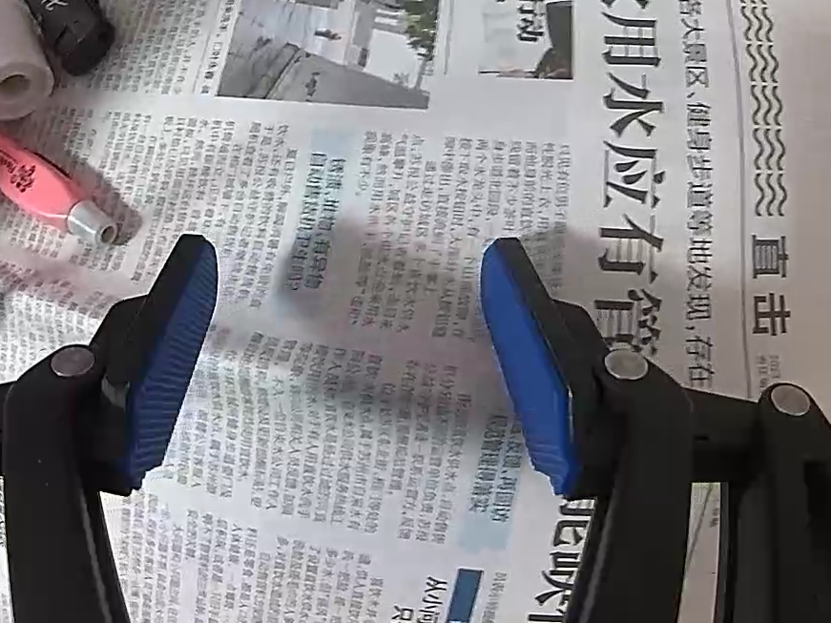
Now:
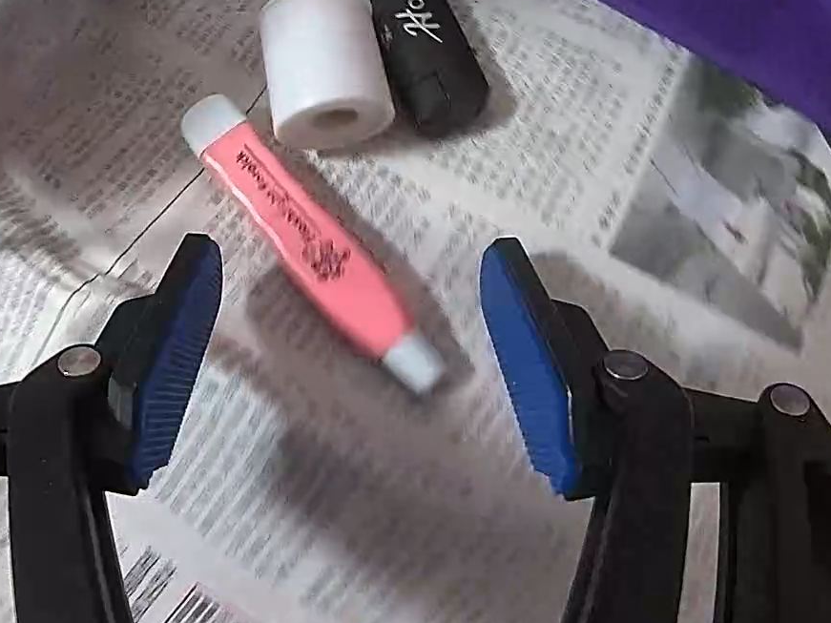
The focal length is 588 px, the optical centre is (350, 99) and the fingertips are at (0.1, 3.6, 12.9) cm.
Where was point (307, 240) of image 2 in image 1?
[11, 172]
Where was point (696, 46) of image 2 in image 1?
out of view
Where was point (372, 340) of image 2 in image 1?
[56, 217]
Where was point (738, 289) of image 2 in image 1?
[341, 78]
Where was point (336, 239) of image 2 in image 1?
[28, 163]
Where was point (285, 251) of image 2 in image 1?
[3, 184]
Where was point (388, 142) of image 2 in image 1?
[62, 90]
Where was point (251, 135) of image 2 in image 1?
out of view
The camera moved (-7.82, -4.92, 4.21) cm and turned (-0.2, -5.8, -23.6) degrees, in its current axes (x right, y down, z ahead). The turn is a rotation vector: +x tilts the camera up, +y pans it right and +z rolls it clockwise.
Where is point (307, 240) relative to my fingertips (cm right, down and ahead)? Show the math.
In image 1: (11, 172)
Lens distortion: too large to triangulate
Depth by eye ≈ 12.5 cm
Right of the camera = (x - centre x) · depth / focal length = (307 - 350) · 12.5 / 588 = -0.9 cm
Down from the camera = (y - centre y) · depth / focal length = (240 - 99) · 12.5 / 588 = 3.0 cm
From the fingertips = (right, down, depth) - fingertips = (-0.9, 3.0, 12.5) - (0.1, 3.6, 12.9) = (-1.0, -0.6, -0.4) cm
Between the fingers? yes
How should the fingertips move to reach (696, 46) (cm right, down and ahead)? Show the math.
In image 1: out of view, so can't triangulate
Depth by eye ≈ 13.9 cm
Right of the camera ≈ 9.4 cm
Down from the camera ≈ -1.5 cm
From the fingertips = (right, down, depth) - fingertips = (9.4, -1.5, 13.9) - (0.1, 3.6, 12.9) = (9.3, -5.1, 1.0) cm
Between the fingers? no
